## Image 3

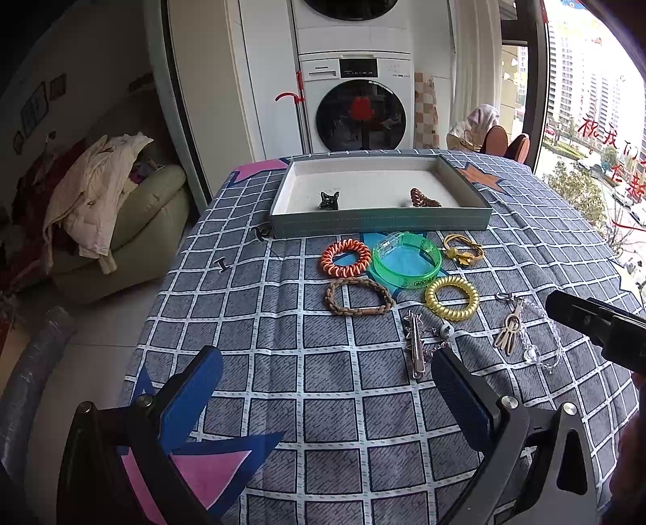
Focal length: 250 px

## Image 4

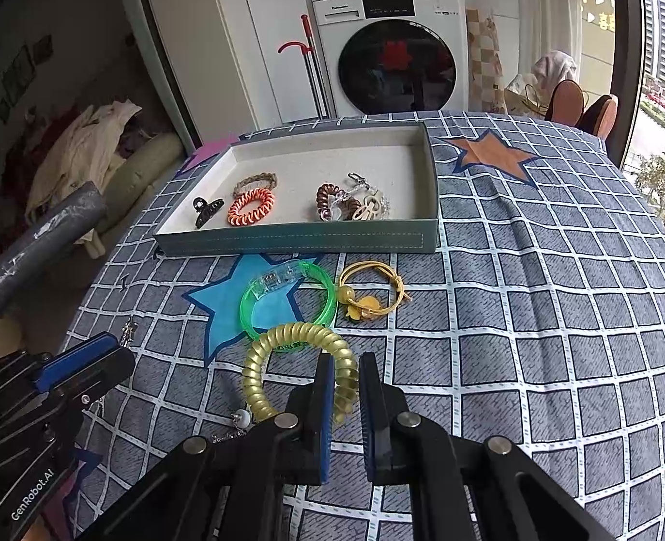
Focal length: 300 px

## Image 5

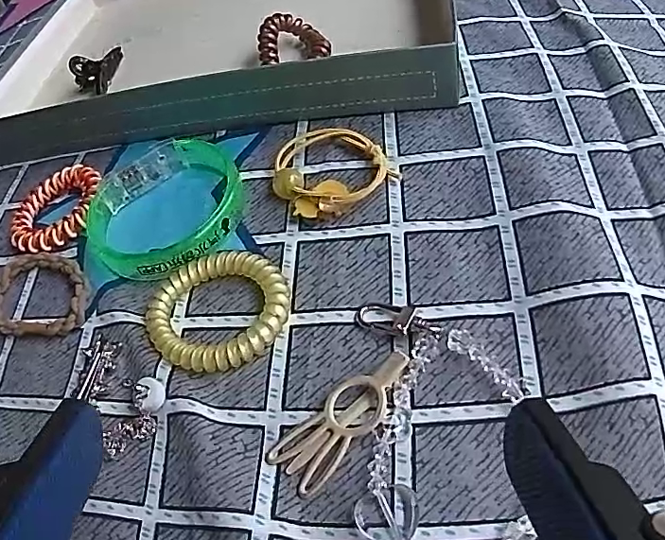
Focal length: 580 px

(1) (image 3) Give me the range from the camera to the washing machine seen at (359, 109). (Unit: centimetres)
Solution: 109.8 centimetres.
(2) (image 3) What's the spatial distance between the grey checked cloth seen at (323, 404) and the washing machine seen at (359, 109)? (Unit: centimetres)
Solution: 136.2 centimetres.
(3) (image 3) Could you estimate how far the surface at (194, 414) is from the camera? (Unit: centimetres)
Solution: 7.5 centimetres.
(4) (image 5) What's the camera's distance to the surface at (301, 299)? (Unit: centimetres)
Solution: 21.9 centimetres.
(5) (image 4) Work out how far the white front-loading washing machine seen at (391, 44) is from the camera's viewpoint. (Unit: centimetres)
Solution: 93.5 centimetres.
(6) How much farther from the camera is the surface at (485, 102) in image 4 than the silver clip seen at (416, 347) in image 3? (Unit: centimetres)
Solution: 90.5 centimetres.
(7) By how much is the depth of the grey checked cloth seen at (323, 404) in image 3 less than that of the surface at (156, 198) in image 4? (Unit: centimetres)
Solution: 27.4 centimetres.
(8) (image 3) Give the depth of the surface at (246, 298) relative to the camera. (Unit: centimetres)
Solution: 24.8 centimetres.
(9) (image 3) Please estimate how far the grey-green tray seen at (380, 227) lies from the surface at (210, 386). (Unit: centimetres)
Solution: 25.7 centimetres.
